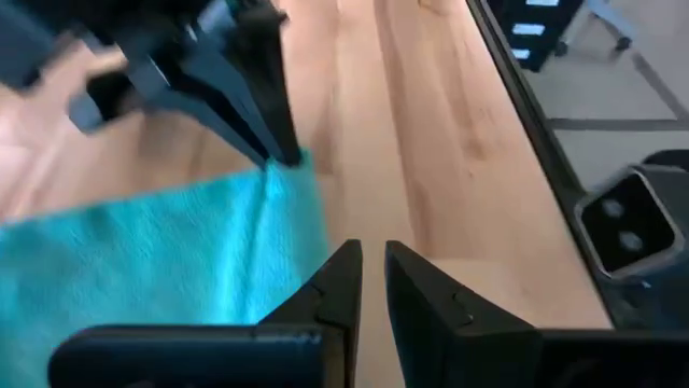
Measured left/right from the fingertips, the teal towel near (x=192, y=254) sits 91mm left.
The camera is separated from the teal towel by 180mm.
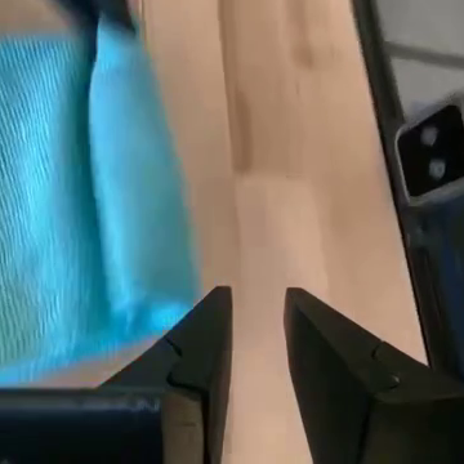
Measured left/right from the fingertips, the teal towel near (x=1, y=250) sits 95mm left.
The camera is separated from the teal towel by 156mm.
